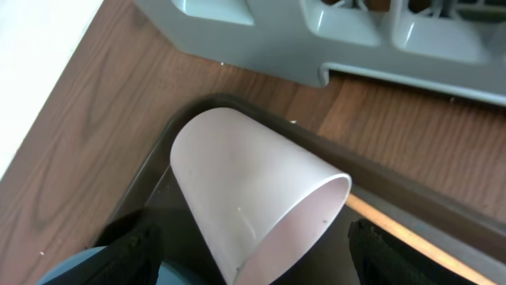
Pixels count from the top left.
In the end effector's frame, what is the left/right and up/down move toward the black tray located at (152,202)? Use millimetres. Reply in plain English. To center the black tray located at (152,202) on the tool axis, the gripper moves 84 mm left and 65 mm down.
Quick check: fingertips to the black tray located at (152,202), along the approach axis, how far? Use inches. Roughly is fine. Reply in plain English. Along the gripper's pointing direction, the black tray located at (152,202) lies ahead of the fingertips by 4 in.
